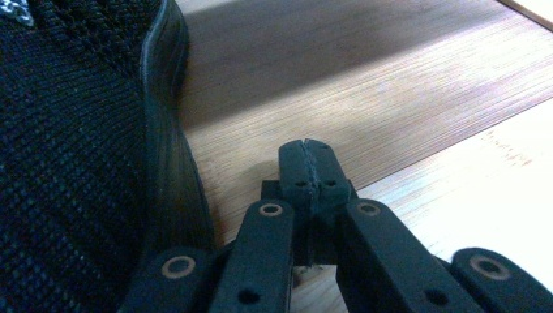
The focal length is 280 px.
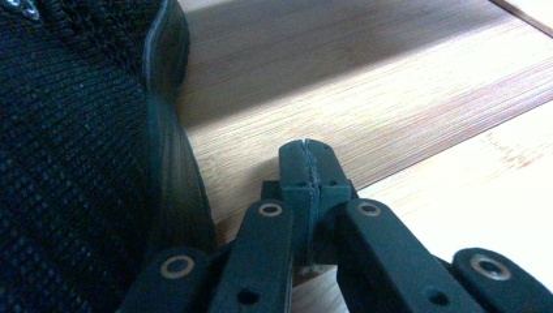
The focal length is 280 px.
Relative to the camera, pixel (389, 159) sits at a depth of 4.7 in.
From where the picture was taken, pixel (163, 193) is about 3.3 in away.
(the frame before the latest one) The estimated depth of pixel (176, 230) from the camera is 3.2 in.
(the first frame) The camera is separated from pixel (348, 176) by 4.5 in.
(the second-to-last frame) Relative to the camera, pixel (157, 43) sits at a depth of 4.8 in.
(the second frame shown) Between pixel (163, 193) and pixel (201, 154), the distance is 1.6 in.
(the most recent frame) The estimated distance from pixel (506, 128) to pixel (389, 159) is 2.3 in.
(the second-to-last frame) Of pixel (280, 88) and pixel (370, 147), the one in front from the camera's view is pixel (370, 147).
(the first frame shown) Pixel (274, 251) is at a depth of 2.2 in.
